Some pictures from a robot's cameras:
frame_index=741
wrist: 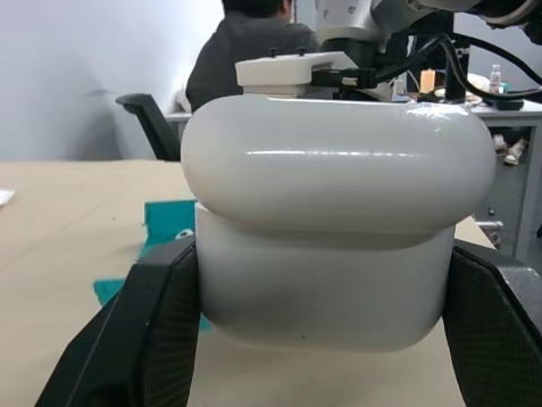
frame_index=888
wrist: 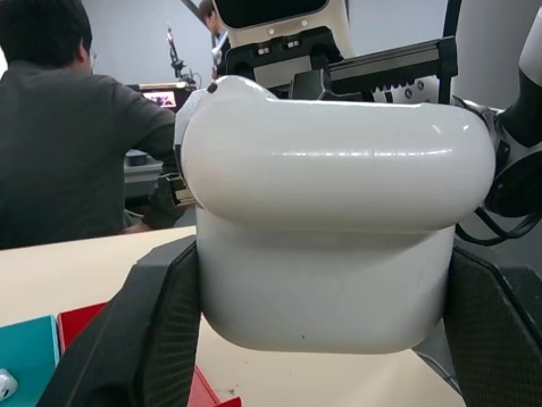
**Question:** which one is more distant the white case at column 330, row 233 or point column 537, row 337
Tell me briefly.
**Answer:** That's the white case at column 330, row 233.

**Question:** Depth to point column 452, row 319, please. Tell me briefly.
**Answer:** 85 millimeters.

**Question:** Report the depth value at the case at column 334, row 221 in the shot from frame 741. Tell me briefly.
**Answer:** I'd say 75 millimeters.

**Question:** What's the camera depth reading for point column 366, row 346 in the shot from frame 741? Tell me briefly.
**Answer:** Somewhere near 85 millimeters.

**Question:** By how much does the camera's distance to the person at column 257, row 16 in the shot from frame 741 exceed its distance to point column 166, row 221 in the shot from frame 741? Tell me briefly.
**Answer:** It's 643 millimeters farther away.

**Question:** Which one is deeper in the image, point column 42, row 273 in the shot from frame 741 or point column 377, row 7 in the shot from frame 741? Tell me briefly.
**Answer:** Point column 42, row 273 in the shot from frame 741 is farther.

